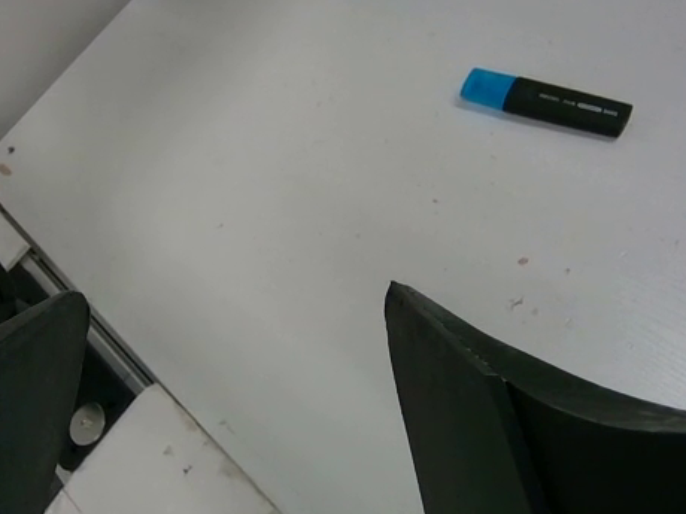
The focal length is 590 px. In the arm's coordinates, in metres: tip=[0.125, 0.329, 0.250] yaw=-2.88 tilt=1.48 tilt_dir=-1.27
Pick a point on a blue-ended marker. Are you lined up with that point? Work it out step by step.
Blue-ended marker: pixel (513, 94)
Going straight down, the gripper lands at: (423, 472)
Gap right in the image ≈ 0.103 m
Gap up in the image ≈ 0.224 m
Image right, in the arm's axes = (cos(yaw), sin(yaw)) = (cos(-2.88), sin(-2.88)) = (-0.966, -0.259)
Image up, in the arm's axes = (-sin(yaw), cos(yaw)) = (0.259, -0.966)
Move = gap right × image right + gap up × image up = 0.103 × (-0.966, -0.259) + 0.224 × (0.259, -0.966) = (-0.041, -0.243) m
Goal = tip + move = (0.125, 0.329) + (-0.041, -0.243) = (0.084, 0.086) m
Length of the move = √((-0.041)² + (-0.243)²) = 0.246 m
Lined up (within 0.02 m)? 0.246 ≥ 0.02, so no
